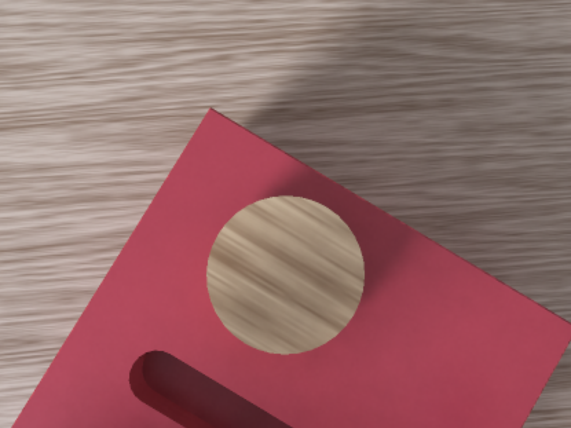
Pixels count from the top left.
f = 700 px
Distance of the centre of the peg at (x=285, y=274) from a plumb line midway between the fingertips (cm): 4.4
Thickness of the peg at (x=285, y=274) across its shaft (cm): 3.7
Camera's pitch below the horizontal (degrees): 86
